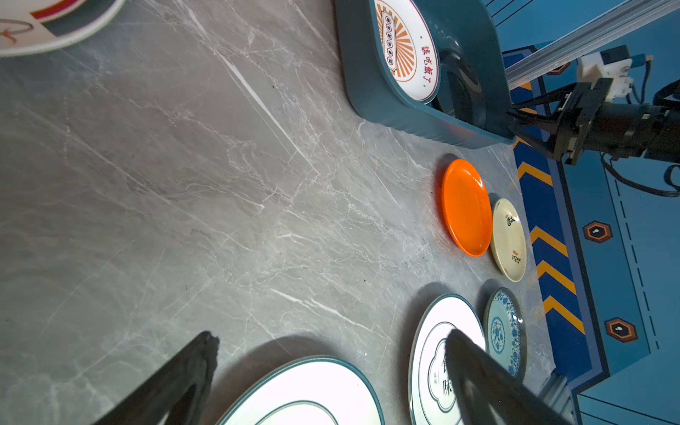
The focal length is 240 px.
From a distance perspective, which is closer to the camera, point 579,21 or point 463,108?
point 463,108

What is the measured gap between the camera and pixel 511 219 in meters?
0.510

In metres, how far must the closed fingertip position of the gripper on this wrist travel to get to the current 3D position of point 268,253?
0.124

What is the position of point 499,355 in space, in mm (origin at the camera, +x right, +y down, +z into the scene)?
(284, 233, 402)

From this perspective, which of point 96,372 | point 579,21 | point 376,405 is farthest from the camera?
point 579,21

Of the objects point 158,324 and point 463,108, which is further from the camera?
point 463,108

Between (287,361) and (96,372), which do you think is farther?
(287,361)

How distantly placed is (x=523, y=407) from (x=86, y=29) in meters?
0.262

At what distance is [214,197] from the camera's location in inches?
7.38

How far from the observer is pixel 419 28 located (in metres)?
0.370

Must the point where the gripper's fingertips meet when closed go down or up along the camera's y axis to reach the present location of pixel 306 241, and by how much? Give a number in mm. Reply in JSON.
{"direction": "up", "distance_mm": 21}

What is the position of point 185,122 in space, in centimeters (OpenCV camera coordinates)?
(-11.3, -6.2, 18.4)

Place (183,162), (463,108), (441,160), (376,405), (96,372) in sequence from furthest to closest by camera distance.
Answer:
1. (463,108)
2. (441,160)
3. (376,405)
4. (183,162)
5. (96,372)

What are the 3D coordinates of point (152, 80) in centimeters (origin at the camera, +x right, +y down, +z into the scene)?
(-13.2, -8.9, 17.6)

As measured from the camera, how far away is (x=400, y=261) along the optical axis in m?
0.301

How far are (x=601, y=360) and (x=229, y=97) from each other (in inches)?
34.18

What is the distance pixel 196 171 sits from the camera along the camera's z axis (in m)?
0.183

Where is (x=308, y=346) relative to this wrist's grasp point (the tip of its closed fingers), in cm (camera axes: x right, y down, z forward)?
(-2.0, 6.5, 12.0)

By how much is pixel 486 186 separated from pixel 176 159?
0.534 metres

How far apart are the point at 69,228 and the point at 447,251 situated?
0.407 m

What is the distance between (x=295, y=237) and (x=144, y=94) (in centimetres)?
15.2

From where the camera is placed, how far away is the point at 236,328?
0.599 feet

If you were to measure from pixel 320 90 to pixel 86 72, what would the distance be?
0.191 meters

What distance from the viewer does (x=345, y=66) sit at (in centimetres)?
27.6

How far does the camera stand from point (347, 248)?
0.837ft

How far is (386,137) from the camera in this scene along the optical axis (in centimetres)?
32.2

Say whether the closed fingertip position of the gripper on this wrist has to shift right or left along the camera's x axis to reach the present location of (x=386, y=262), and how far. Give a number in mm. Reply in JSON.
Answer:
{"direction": "right", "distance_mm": 67}
